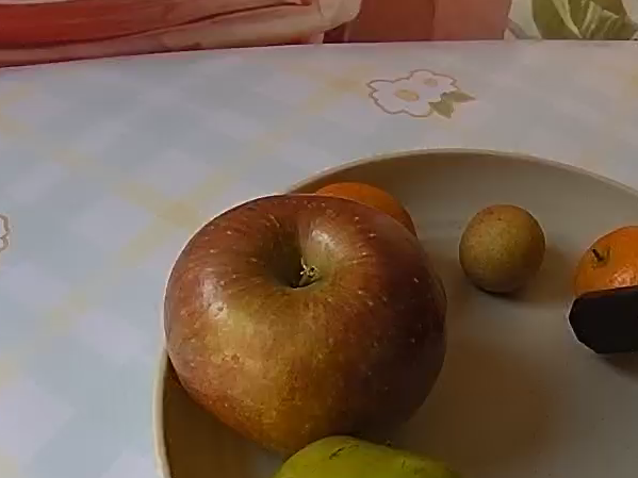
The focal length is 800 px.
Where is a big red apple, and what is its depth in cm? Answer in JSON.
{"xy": [301, 308], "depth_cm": 16.8}
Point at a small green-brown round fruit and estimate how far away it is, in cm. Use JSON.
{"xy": [503, 245], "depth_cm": 23.9}
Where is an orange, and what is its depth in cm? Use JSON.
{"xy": [633, 254], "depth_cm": 22.7}
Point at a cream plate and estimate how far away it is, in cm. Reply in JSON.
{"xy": [598, 447], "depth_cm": 21.9}
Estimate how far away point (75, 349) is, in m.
0.223
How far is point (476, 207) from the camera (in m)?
0.261
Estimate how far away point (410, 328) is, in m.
0.177
